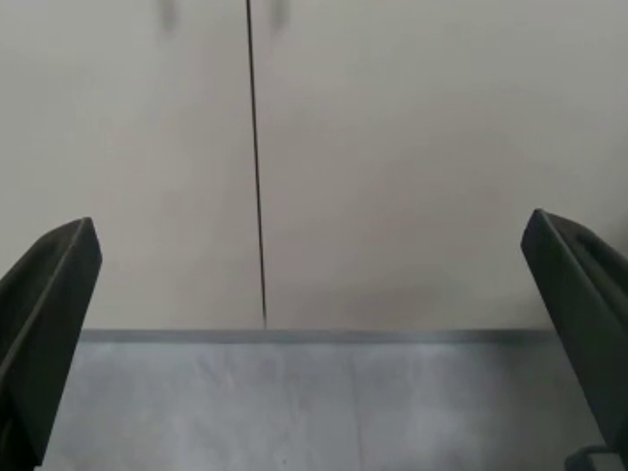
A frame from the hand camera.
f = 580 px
Input: Are the camera and the point at (514, 364) separated by more than 2000 millimetres?
Output: no
Input: The point at (542, 390) is how far from the camera in millimeters? Just the number.
Output: 764
Input: If you measured from the camera, would the point at (471, 168) or the point at (321, 300) be closer?
Output: point at (471, 168)
Input: Is it the point at (454, 447) or the point at (94, 69) that's farther from the camera?
Output: point at (454, 447)
Input: Camera-to-point at (182, 99) range in millimeters? Just the number.
Output: 445
